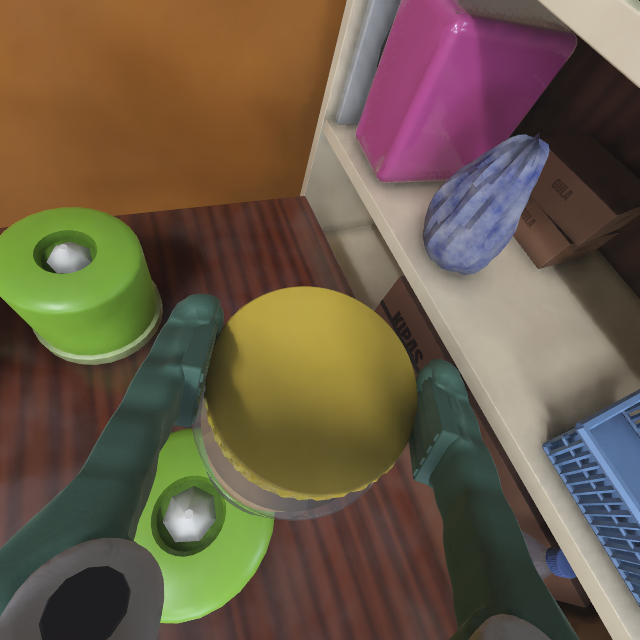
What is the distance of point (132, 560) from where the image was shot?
0.050 m

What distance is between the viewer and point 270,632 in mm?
306

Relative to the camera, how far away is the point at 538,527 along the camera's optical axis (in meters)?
0.556

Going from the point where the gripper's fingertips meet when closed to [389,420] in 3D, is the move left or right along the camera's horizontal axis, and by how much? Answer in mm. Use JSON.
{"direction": "right", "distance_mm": 25}

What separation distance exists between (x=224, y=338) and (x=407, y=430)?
0.233ft

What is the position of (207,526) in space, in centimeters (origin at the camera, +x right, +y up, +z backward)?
(-7.8, -14.3, -24.2)

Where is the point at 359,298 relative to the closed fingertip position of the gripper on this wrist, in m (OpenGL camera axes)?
(0.106, 0.074, -0.805)

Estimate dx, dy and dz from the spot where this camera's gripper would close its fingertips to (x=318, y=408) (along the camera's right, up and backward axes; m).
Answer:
(0.000, -0.014, 0.017)

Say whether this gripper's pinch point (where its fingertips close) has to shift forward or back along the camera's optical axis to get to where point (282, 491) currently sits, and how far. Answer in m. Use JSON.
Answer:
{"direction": "back", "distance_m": 0.026}

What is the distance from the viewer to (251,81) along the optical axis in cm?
73.2

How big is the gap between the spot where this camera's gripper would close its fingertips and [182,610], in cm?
19.8

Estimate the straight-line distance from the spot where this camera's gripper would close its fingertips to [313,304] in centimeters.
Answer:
2.2

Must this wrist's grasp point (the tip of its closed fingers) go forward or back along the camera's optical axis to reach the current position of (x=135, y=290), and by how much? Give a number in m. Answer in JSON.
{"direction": "forward", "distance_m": 0.193}

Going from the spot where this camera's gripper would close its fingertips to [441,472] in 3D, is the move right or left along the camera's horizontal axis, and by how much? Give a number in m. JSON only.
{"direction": "right", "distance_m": 0.036}

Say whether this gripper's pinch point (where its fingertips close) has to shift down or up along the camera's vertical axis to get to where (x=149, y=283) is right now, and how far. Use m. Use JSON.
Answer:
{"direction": "up", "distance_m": 0.054}

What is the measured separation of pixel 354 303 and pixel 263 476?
2.84 inches

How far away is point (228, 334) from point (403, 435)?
0.230ft

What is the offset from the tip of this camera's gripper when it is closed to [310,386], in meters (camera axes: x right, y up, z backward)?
(-0.003, -0.007, 0.014)

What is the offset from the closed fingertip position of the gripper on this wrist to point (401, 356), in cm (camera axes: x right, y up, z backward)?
(3.2, 0.2, -0.1)

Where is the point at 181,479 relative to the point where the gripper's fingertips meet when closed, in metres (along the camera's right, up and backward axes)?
(-0.097, -0.096, -0.113)
